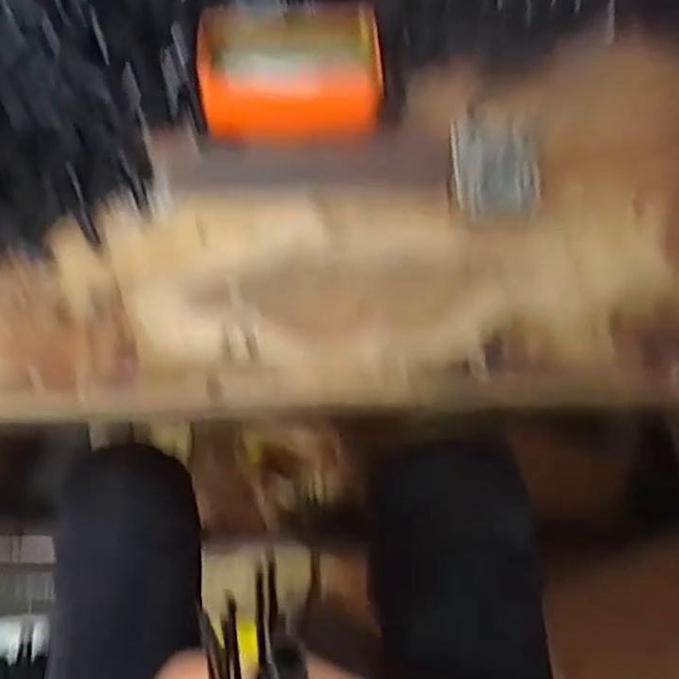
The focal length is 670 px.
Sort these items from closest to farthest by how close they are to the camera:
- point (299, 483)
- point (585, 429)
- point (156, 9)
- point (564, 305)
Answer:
point (564, 305)
point (156, 9)
point (299, 483)
point (585, 429)

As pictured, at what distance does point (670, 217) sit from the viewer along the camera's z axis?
0.54 meters

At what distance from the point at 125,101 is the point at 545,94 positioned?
341mm

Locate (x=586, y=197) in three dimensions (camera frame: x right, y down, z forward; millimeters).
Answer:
(177, -106, 543)

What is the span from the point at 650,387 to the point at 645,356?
23 millimetres

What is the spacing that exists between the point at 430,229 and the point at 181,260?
7.44 inches

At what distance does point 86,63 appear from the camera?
53.5 cm

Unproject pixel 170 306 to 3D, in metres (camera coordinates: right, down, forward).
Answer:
(-0.126, -0.025, 0.476)

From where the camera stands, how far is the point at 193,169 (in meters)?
0.53

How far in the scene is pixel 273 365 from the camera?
0.47 m

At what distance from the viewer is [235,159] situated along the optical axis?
544 millimetres

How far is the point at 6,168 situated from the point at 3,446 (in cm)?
64.1

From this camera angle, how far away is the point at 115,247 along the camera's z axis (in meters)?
0.49

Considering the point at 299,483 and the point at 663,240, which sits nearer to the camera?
the point at 663,240

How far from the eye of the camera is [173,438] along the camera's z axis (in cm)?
112.2

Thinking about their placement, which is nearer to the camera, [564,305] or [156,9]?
[564,305]

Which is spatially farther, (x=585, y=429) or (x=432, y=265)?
(x=585, y=429)

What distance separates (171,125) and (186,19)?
9.8 centimetres

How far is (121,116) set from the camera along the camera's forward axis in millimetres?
534

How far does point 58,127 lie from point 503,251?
35.8 cm

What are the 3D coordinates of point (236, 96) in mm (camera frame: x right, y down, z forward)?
(-89, -204, 554)

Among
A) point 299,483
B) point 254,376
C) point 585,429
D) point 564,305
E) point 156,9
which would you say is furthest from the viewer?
point 585,429

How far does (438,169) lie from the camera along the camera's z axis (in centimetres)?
54.6
